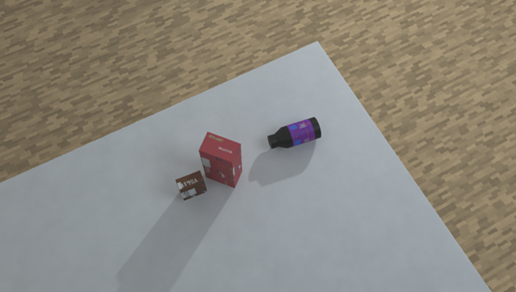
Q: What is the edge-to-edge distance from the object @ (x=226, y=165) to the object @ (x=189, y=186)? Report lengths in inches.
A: 0.4 inches
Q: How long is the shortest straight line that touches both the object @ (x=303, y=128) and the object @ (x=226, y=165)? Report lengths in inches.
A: 3.0 inches
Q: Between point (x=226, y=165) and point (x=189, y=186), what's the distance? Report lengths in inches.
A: 3.7 inches
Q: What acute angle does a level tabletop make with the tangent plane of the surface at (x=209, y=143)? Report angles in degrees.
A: 0 degrees
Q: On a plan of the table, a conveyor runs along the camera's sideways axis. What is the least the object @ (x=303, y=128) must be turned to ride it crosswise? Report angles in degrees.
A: 69 degrees
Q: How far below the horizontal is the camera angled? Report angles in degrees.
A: 67 degrees
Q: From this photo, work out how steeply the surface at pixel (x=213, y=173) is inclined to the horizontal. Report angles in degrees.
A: 90 degrees
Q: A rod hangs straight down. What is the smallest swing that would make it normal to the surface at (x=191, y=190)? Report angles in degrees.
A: 90 degrees
